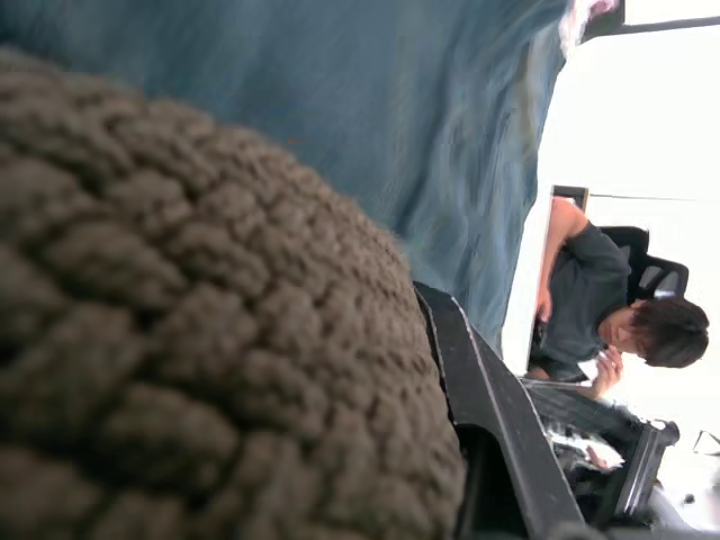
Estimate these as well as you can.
Q: The weave near column 169, row 336 or point column 464, row 47: which one is farther away from the camera?
A: Point column 464, row 47
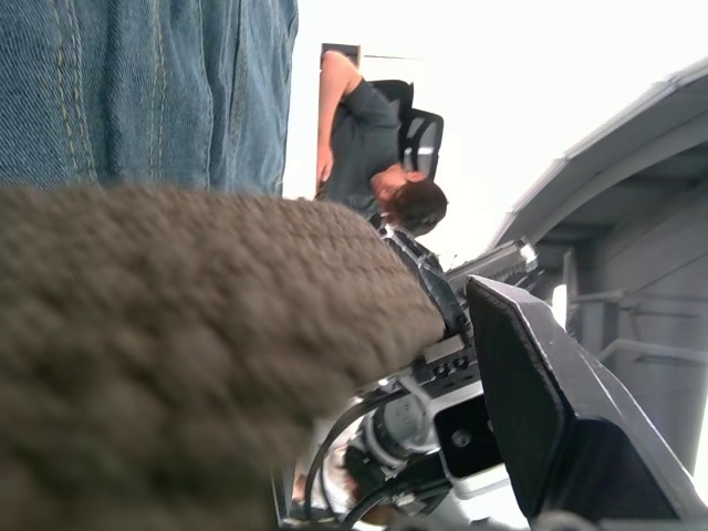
Q: Point column 199, row 160 or point column 41, row 409: which one is farther away from the camera?
A: Point column 199, row 160
